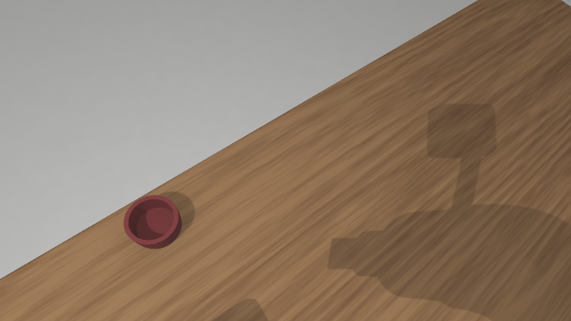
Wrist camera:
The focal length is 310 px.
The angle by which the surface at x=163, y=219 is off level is 0 deg.
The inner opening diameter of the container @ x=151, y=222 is 0.04m.
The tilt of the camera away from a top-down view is 30 deg.
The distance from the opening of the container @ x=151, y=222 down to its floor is 0.02m.
